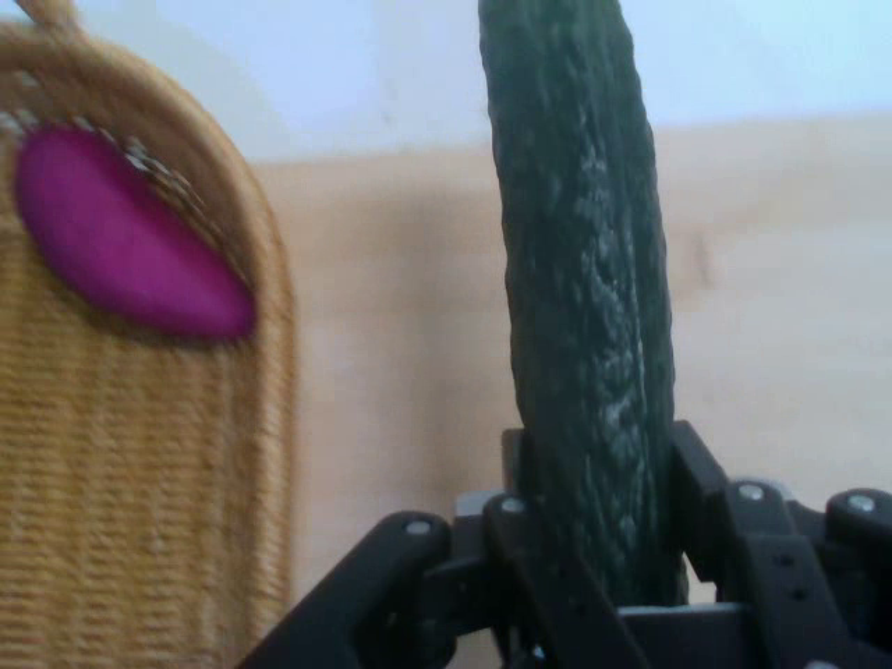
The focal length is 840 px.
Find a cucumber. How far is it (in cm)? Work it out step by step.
Position in the image: (587, 285)
Edge pixels: (509, 308), (668, 293)
Size in pixels = √((668 - 509)² + (308 - 293)²) = 160 px
True size ≈ 3.1 cm
Depth = focal length · true size / size in pixels = 840 · 3.1 / 160 = 16.3 cm
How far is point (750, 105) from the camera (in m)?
0.335
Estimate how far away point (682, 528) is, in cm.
15.7
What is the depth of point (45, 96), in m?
0.319
